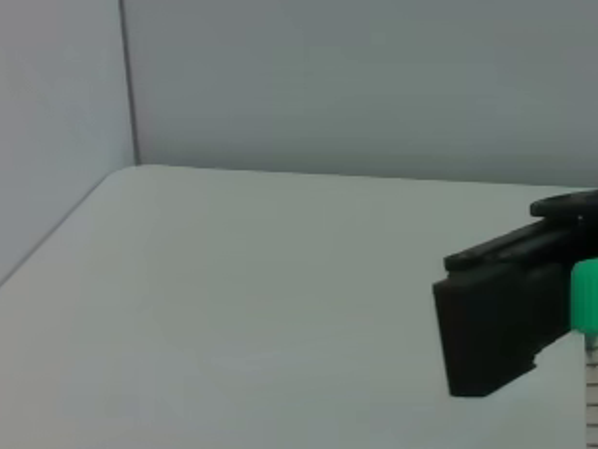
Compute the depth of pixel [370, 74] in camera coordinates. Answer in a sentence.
The depth of pixel [370, 74] is 77.3 centimetres.

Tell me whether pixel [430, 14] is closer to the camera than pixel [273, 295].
no

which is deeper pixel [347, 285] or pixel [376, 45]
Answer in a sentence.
When pixel [347, 285] and pixel [376, 45] are compared by camera distance, the farther is pixel [376, 45].

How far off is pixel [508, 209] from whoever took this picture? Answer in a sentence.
The camera sees pixel [508, 209] at a depth of 74.5 centimetres.

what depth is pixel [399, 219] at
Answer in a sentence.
In camera coordinates, pixel [399, 219] has a depth of 73.0 centimetres.

